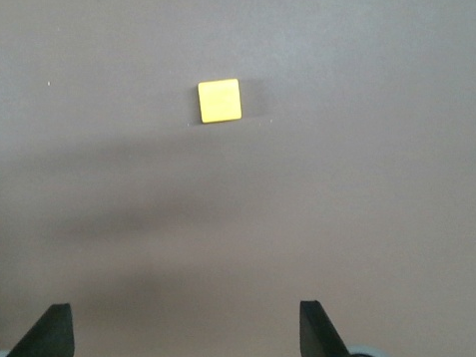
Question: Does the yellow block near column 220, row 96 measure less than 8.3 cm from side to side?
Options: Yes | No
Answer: Yes

